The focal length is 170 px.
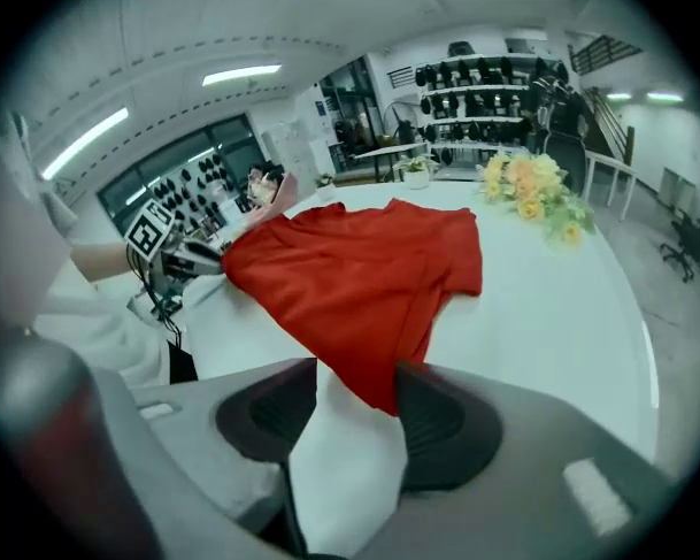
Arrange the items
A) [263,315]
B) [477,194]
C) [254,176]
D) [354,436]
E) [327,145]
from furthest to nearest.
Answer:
[327,145], [254,176], [477,194], [263,315], [354,436]

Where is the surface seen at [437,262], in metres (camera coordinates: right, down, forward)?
(0.091, -0.018, 0.168)

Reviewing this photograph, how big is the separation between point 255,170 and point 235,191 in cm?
166.4

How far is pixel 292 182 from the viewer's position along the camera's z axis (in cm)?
161.1

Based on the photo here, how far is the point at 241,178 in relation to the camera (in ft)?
10.777

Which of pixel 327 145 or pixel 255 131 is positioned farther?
pixel 327 145

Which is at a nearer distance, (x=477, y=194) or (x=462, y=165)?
(x=477, y=194)

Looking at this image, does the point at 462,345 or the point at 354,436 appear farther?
the point at 462,345

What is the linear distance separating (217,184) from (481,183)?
4012mm

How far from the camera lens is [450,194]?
12.36 inches

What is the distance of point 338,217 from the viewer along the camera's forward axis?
334mm

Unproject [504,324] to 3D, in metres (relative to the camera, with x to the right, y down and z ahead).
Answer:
(0.130, 0.039, 0.116)

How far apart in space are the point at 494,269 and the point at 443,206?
0.183 m

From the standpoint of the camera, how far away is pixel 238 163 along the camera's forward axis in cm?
312.2

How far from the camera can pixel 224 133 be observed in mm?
2661

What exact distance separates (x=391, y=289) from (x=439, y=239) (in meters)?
0.098

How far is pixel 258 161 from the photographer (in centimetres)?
339.7

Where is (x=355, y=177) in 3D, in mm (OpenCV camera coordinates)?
(124, -2370, 3650)

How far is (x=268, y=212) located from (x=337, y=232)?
1629 millimetres

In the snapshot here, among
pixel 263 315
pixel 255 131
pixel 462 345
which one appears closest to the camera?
pixel 462 345

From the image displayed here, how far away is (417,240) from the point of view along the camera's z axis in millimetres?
202

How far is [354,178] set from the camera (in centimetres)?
361.8

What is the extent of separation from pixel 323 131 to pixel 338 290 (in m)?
5.580
